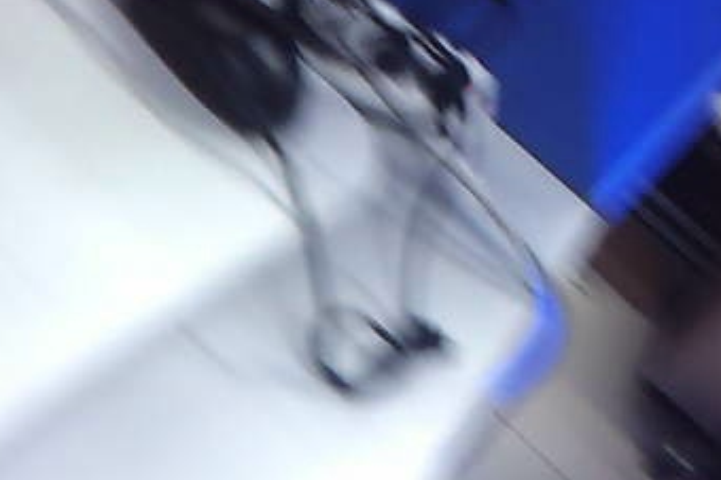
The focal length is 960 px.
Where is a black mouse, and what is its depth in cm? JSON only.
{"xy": [232, 52], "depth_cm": 44.8}
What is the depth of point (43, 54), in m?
0.434
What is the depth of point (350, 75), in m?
0.609
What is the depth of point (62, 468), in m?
0.373
